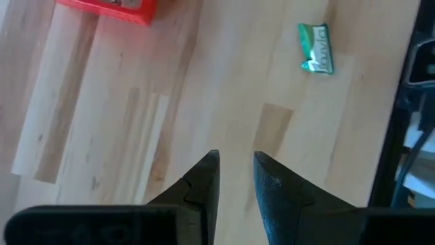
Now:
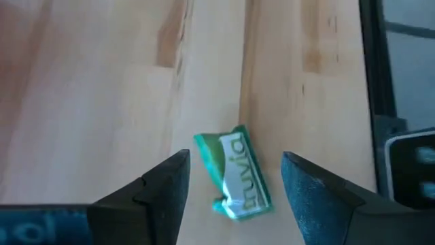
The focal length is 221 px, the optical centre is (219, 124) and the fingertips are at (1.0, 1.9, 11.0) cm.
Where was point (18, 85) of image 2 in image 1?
out of view
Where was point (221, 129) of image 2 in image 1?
[313, 23]
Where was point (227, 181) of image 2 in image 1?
[314, 50]
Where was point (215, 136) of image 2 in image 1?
[310, 26]
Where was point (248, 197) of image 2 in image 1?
[322, 63]
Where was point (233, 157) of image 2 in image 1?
[318, 39]
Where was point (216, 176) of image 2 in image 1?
[307, 47]
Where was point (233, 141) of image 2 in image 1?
[320, 30]
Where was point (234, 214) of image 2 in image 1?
[313, 68]
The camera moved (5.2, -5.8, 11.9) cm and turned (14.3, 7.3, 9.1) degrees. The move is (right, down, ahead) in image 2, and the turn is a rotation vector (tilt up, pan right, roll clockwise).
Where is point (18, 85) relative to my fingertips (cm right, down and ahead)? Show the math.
In image 1: out of view, so can't triangulate
Estimated depth ~ 12.4 cm
Right of the camera ~ -11.5 cm
Down from the camera ~ -2.2 cm
From the fingertips = (right, down, depth) - fingertips = (-11.5, -2.2, 12.4) - (1.0, 1.9, 11.0) = (-12.5, -4.1, 1.4) cm
Between the fingers? no
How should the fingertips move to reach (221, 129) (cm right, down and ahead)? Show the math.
In image 1: (313, 23)
Lens distortion: small
Corrected for the turn = (313, 23) rotated by (-14.3, -7.3, -9.1) degrees = (264, 77)
Disparity in y = 77 - 129 = -52 px
Pixels from centre = 77 - 124 = -47 px
Depth = (focal length * move down - pixels from centre * move ahead) / disparity = (221 * (-5.8) - (-47) * 11.9) / (-52) = (-1281.8 - (-559.3)) / (-52) = -722.5 / (-52) = 13.9 cm
Right of the camera = (x - centre x) * depth / focal length = (221 - 219) * 13.9 / 221 = 0.1 cm
Down from the camera = (y - centre y) * depth / focal length = (129 - 124) * 13.9 / 221 = 0.3 cm
From the fingertips = (right, down, depth) - fingertips = (0.1, 0.3, 13.9) - (1.0, 1.9, 11.0) = (-0.9, -1.6, 2.9) cm
Between the fingers? no
